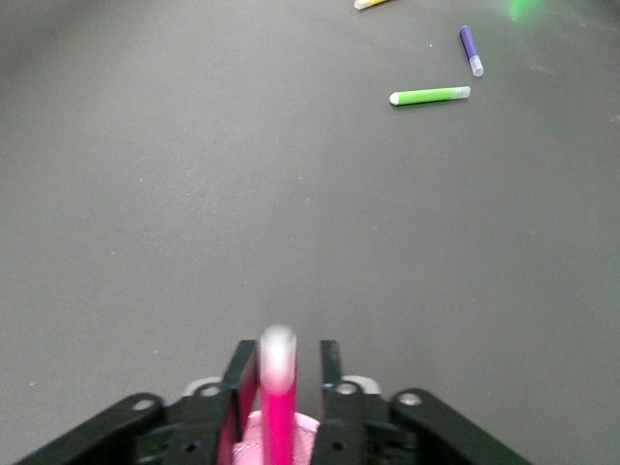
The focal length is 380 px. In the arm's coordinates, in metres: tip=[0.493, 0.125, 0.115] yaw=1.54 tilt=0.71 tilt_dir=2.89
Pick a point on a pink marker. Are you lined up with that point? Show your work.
Pink marker: at (279, 407)
Spot straight below the gripper: (289, 378)
Offset right in the image ≈ -0.005 m
Offset up in the image ≈ -0.013 m
Image right, in the arm's axes = (cos(yaw), sin(yaw)) = (cos(1.54), sin(1.54)) = (0.031, 1.000)
Image up, in the arm's axes = (-sin(yaw), cos(yaw)) = (-1.000, 0.031)
Move = offset right × image right + offset up × image up = -0.005 × (0.031, 1.000) + (-0.013) × (-1.000, 0.031) = (0.013, -0.005) m
Goal = tip + move = (0.493, 0.125) + (0.013, -0.005) = (0.506, 0.120) m
Length of the move = √(0.013² + (-0.005)²) = 0.014 m
Lined up (within 0.02 m)? 0.014 < 0.02, so yes
